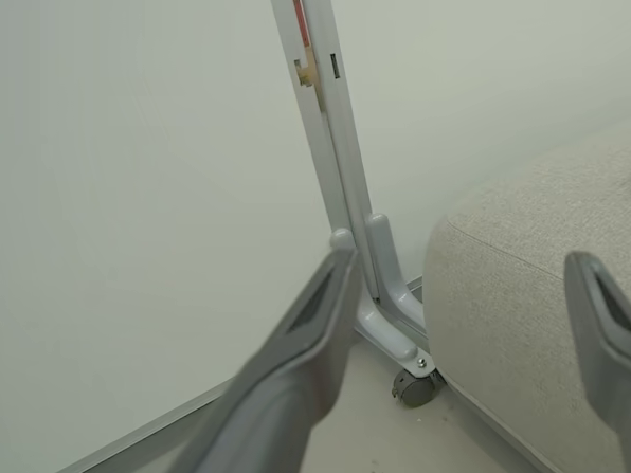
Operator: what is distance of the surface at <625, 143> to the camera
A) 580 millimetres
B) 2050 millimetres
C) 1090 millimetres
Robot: A
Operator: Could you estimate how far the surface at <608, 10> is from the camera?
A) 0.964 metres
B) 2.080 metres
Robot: A
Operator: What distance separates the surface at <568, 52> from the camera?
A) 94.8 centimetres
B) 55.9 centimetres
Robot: A
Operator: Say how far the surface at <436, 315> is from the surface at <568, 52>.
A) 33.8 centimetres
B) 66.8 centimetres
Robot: B
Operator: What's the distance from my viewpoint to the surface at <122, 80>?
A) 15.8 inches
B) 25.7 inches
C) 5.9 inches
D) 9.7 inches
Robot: B
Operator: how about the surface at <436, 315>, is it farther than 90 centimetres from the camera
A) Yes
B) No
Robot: B
